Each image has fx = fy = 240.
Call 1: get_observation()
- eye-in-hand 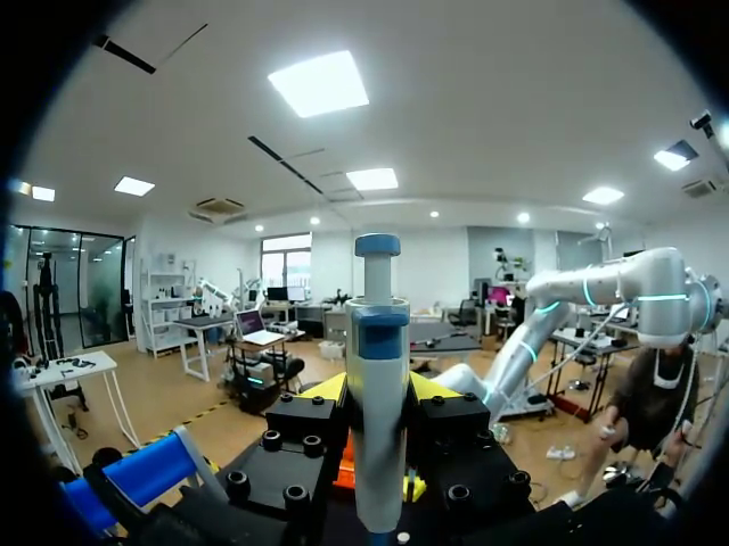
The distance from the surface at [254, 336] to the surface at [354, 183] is 2.32 m.
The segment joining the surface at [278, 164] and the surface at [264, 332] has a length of 1.90 m.
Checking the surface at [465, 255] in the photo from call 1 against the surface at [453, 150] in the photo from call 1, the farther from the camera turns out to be the surface at [465, 255] in the photo from call 1.
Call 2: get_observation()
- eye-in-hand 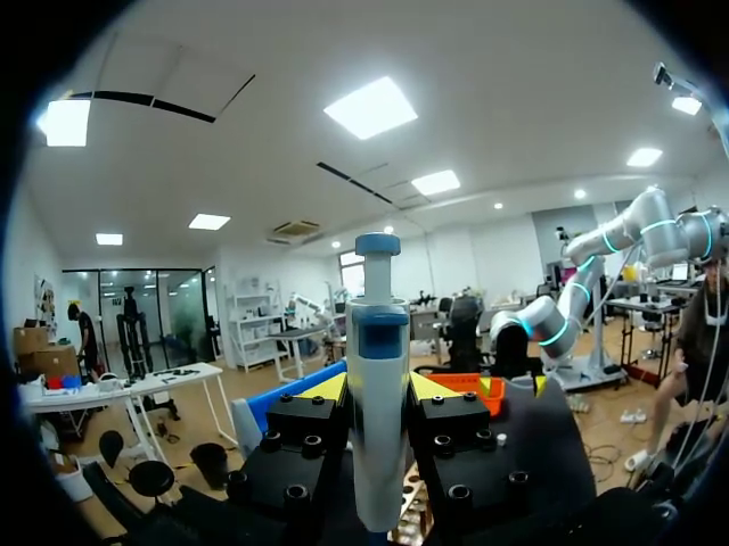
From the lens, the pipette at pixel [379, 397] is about 0.08 m away.
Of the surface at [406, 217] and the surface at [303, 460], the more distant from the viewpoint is the surface at [406, 217].
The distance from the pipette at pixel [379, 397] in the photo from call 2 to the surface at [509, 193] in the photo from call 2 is 4.41 m.
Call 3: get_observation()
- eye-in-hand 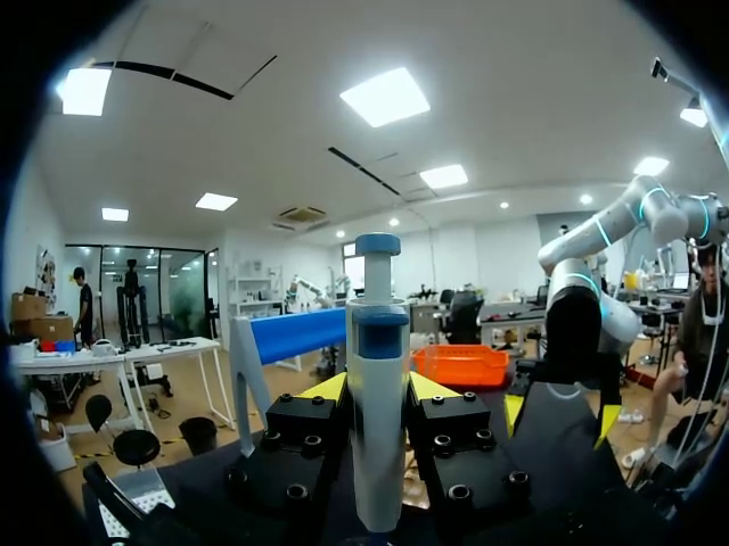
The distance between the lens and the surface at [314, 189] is 3.35 m.
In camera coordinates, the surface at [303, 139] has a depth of 2.10 m.
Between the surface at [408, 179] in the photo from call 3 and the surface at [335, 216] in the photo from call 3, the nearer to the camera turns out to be the surface at [408, 179] in the photo from call 3.
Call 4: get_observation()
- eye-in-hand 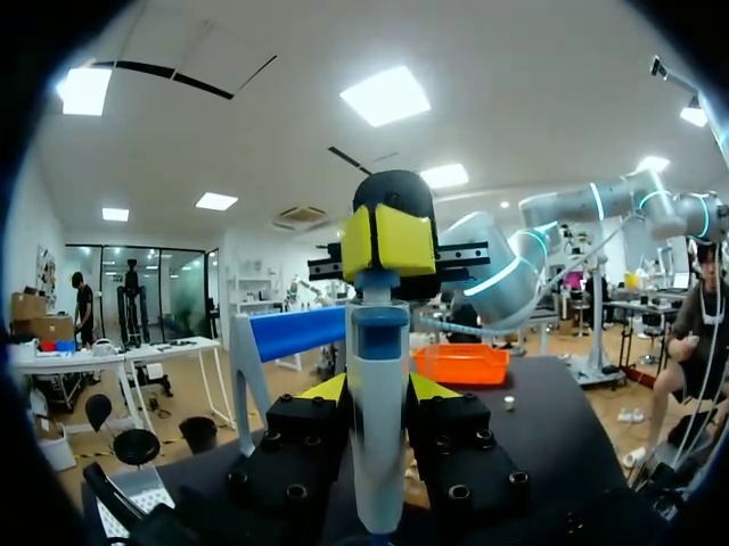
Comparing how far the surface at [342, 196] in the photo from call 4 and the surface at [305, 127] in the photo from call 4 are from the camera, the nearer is the surface at [305, 127] in the photo from call 4.
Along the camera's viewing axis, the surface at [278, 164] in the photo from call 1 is 2.42 m out.
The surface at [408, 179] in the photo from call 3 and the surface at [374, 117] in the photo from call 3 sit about 1.55 m from each other.
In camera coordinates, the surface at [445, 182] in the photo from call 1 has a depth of 3.13 m.
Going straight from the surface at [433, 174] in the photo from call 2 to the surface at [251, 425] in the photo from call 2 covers 3.28 m.
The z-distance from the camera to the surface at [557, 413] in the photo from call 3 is 0.37 m.
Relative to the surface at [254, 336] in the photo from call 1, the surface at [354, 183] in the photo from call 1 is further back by 1.12 m.
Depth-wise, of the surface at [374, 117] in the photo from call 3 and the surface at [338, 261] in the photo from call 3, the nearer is the surface at [374, 117] in the photo from call 3.
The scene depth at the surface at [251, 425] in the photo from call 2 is 0.28 m.
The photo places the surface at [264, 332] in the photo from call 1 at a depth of 2.15 m.
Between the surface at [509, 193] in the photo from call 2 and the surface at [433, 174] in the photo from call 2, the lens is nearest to the surface at [433, 174] in the photo from call 2.
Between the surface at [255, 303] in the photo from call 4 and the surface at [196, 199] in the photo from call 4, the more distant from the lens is the surface at [255, 303] in the photo from call 4.
